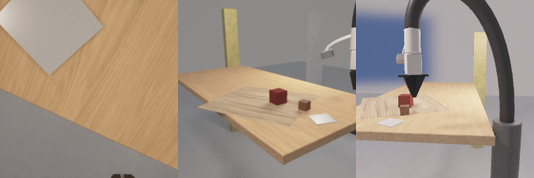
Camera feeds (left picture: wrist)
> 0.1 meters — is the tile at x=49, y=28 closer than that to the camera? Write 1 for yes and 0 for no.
0
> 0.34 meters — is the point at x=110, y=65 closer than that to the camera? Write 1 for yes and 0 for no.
1
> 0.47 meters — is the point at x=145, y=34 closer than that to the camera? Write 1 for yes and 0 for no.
1
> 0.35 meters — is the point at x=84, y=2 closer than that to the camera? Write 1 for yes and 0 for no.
1
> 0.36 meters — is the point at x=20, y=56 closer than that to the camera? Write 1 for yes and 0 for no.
1
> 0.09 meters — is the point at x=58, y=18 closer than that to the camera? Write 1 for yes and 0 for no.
0
